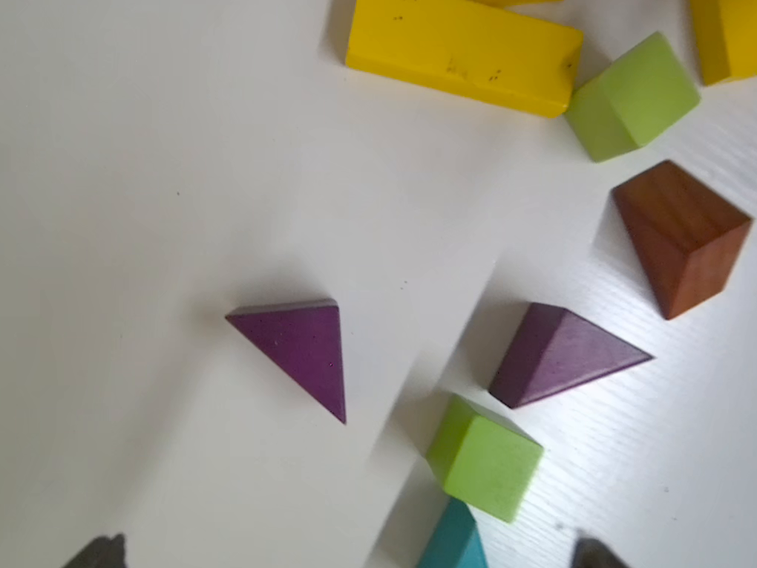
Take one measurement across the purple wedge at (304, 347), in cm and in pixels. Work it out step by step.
Real size ≈ 3.1 cm
Edges: (283, 372), (339, 309)
Size in the image = √((339 - 283)² + (372 - 309)²) = 84 px
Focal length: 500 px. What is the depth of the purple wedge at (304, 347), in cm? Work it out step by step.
Depth = focal length · real size / size in the image = 500 · 3.1 / 84 = 18.5 cm
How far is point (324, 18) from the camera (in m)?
0.201
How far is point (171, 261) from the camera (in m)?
0.202
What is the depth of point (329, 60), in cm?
20.2
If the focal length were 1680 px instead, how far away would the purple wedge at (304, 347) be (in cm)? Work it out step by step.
Depth = focal length · real size / size in the image = 1680 · 3.1 / 84 = 62.0 cm
